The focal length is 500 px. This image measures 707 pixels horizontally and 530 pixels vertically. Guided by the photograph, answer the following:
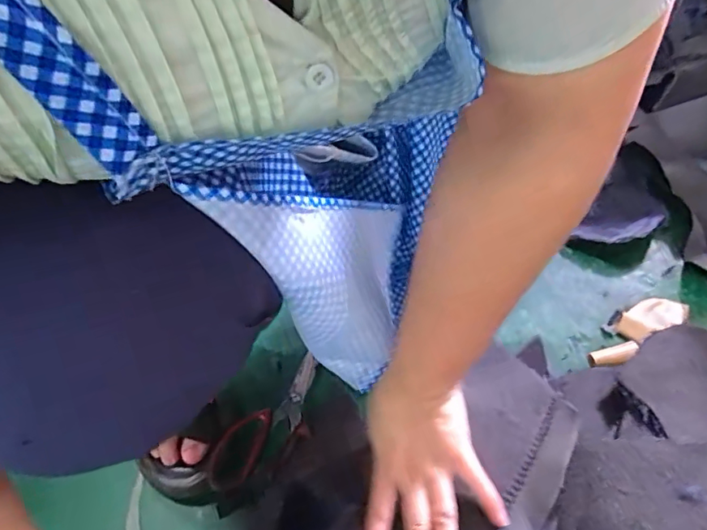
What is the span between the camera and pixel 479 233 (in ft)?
0.98

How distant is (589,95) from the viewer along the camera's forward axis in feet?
0.82

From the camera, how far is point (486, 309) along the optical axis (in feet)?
1.05

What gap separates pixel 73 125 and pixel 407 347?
262 mm

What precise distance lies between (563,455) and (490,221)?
0.23m

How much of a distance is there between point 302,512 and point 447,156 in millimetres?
292

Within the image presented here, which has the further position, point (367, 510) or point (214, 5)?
point (367, 510)

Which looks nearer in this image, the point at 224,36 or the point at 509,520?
the point at 224,36

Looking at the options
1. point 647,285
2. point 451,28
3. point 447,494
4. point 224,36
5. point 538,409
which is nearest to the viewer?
point 224,36

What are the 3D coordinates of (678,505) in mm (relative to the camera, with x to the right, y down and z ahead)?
(215, 159, 323)

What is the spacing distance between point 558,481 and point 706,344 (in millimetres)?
259

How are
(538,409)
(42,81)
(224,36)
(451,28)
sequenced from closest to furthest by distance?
(42,81) → (224,36) → (451,28) → (538,409)

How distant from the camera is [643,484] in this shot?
346mm

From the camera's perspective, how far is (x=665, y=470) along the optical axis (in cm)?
34.8

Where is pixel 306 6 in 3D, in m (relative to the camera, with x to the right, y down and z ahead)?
(-0.018, -0.099, 0.195)

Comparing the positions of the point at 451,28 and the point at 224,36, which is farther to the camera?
the point at 451,28

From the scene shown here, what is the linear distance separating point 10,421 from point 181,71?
182 millimetres

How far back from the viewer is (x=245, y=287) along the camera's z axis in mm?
277

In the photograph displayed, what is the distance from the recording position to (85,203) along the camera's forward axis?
23.8cm

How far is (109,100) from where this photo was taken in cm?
16.7

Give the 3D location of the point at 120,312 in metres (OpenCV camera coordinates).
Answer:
(-0.116, 0.024, 0.258)

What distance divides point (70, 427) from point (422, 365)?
21.3cm

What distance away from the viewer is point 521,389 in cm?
45.3
